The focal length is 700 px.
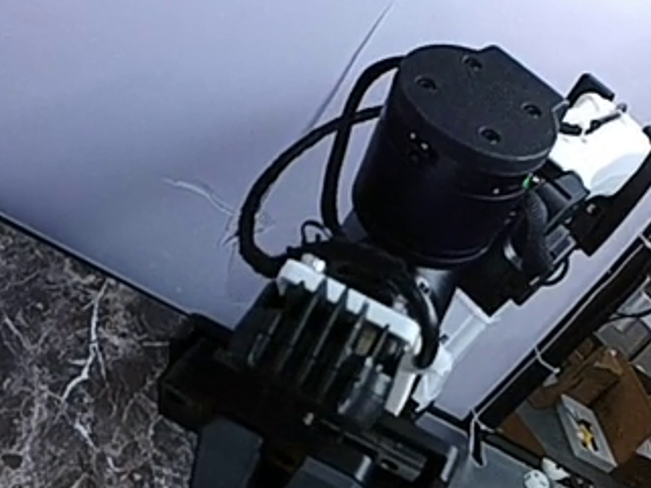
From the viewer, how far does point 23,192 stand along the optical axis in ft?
2.544

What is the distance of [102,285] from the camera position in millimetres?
728

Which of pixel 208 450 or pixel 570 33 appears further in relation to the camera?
pixel 570 33

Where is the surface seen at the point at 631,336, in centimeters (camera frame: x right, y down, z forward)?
(173.0, 47.7, 366.2)

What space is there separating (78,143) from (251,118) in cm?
19.8

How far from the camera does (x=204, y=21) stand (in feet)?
2.286

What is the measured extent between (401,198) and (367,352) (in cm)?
10.4

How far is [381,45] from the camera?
710 millimetres

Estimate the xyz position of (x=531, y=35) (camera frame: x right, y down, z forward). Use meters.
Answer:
(0.219, -0.223, 0.701)

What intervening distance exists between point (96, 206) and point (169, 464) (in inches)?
13.42

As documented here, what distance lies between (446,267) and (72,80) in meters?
0.598

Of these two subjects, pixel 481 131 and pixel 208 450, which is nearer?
pixel 208 450

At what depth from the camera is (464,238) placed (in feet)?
0.784

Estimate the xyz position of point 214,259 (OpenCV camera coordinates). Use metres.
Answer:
(-0.131, 0.018, 0.822)

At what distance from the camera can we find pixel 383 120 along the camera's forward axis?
23.5cm

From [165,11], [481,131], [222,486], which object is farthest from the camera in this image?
[165,11]

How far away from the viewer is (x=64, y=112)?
2.413ft

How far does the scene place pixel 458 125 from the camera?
0.718 feet

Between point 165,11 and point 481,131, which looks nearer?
point 481,131

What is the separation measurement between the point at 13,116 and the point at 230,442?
65.7 centimetres

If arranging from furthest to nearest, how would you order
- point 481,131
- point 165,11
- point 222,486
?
point 165,11 > point 481,131 > point 222,486

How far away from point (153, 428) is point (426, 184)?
464mm

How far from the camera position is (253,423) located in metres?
0.206
